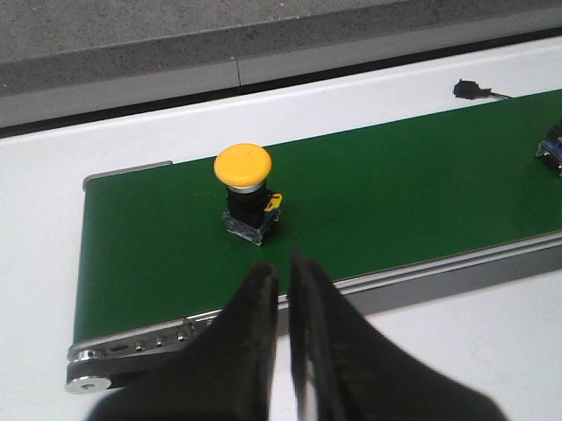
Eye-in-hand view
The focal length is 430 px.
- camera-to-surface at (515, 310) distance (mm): 358
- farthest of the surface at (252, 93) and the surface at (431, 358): surface at (252, 93)
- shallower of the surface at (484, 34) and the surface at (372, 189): surface at (372, 189)
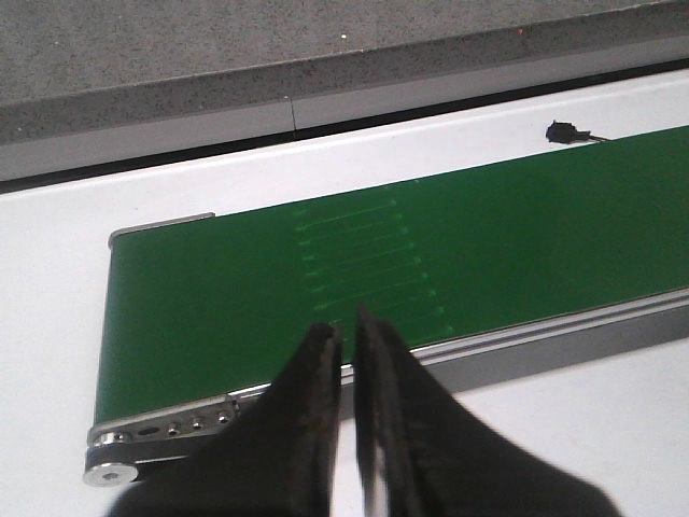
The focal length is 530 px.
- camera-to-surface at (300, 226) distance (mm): 396
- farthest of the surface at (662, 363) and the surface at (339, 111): surface at (339, 111)
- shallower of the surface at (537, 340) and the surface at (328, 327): surface at (328, 327)
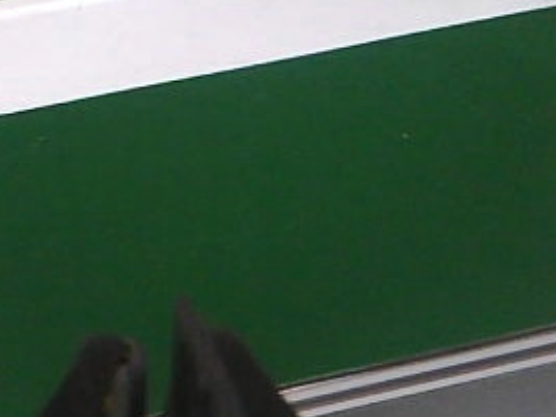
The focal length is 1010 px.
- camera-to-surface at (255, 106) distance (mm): 407
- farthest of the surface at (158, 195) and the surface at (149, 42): surface at (149, 42)
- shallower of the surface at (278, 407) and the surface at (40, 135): surface at (278, 407)
